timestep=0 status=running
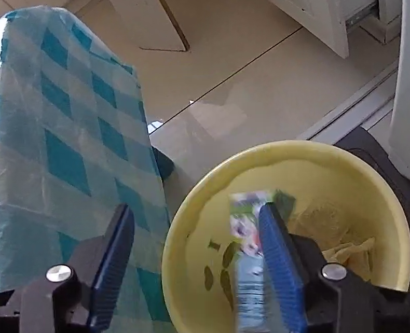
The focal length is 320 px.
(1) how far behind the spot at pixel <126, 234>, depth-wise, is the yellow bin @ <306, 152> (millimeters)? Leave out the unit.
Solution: 178
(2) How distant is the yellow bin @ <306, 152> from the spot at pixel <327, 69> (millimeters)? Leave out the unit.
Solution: 386
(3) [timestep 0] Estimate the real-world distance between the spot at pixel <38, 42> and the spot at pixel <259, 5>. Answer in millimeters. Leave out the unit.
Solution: 575
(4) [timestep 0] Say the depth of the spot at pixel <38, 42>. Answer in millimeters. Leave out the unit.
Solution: 350
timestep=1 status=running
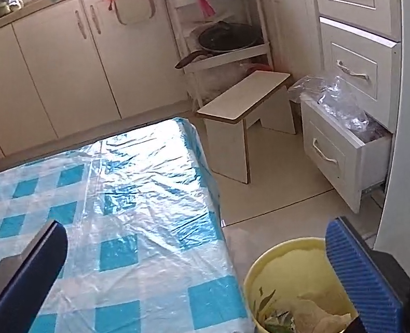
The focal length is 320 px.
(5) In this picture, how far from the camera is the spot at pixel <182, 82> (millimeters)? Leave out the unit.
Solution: 1527
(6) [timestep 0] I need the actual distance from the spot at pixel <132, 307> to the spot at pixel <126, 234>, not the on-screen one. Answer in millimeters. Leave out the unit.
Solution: 179
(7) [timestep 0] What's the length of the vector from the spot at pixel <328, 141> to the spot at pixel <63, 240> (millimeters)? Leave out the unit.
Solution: 468
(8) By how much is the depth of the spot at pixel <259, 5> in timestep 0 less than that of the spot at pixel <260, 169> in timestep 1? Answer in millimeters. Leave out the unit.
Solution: 435
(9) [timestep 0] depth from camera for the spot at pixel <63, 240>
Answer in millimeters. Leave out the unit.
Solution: 206
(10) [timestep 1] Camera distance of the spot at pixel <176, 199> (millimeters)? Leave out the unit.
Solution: 469
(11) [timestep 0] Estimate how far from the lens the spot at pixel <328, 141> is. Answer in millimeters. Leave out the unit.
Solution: 536
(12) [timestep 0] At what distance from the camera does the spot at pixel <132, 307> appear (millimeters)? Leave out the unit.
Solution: 249
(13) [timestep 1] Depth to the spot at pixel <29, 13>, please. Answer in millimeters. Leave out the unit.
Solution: 1198
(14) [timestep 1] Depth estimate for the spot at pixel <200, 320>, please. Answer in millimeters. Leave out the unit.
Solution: 299
